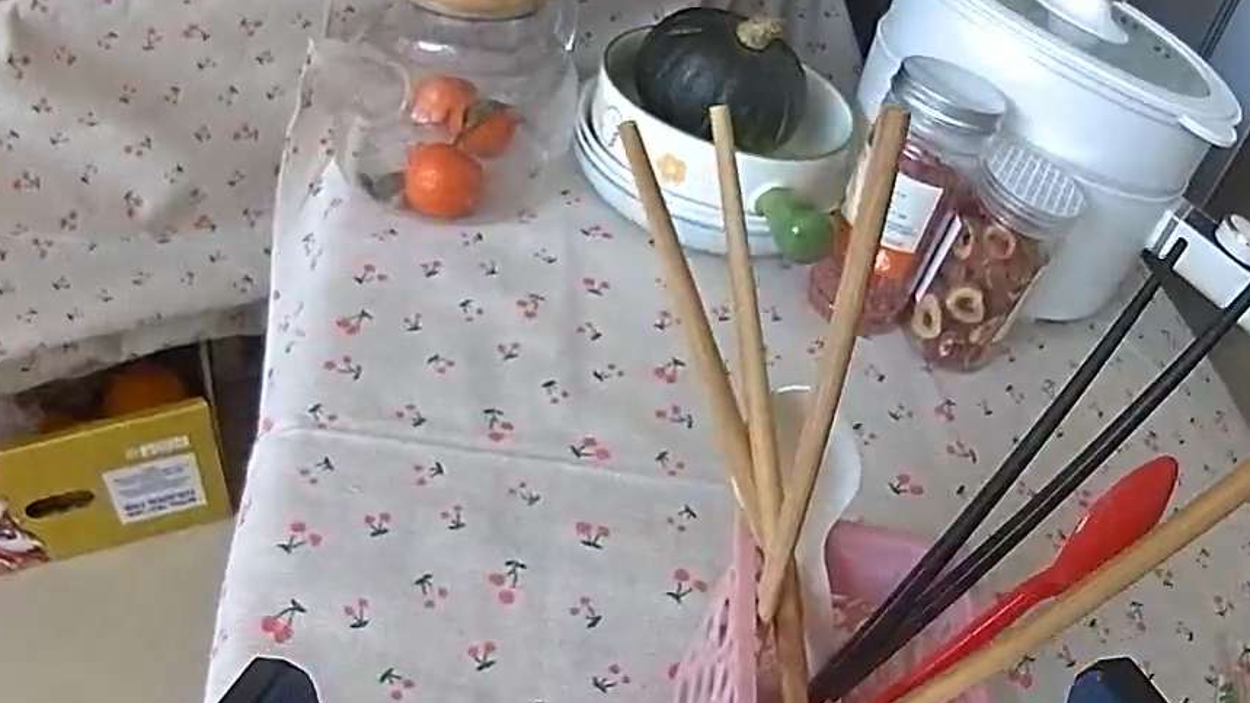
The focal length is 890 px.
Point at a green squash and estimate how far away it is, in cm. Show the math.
Pixel: (705, 56)
Edges: (639, 49), (804, 99)
Size in pixels = √((804 - 639)² + (99 - 49)²) = 172 px
True size ≈ 9.6 cm
Depth = focal length · true size / size in pixels = 890 · 9.6 / 172 = 49.7 cm
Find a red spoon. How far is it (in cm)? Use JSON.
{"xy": [1132, 508], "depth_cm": 21.0}
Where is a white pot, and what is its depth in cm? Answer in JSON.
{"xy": [1108, 88], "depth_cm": 40.7}
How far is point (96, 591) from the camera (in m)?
0.566
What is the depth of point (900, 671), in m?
0.273
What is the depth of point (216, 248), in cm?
55.4
